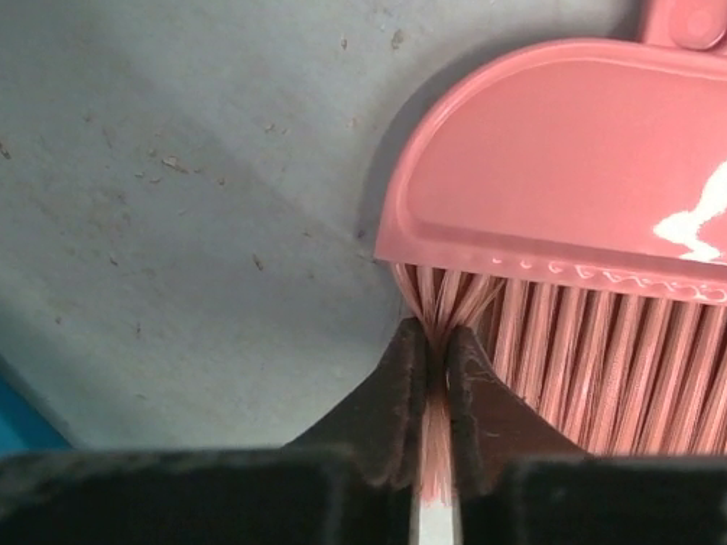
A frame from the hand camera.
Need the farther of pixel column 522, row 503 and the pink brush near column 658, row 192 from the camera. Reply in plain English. The pink brush near column 658, row 192, it's more distant.
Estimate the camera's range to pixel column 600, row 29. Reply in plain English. Estimated at 127mm.
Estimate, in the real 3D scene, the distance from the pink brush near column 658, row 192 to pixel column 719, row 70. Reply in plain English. It's about 28mm.
